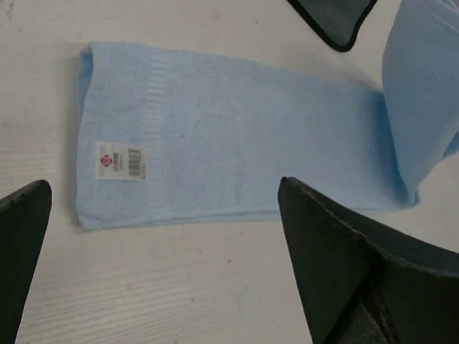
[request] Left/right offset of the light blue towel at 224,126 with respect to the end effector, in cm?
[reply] 4.7 cm to the right.
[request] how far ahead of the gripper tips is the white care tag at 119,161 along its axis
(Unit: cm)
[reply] 11.2 cm.
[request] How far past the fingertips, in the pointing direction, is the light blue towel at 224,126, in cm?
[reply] 17.7 cm.
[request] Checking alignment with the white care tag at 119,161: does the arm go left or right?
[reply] Left.
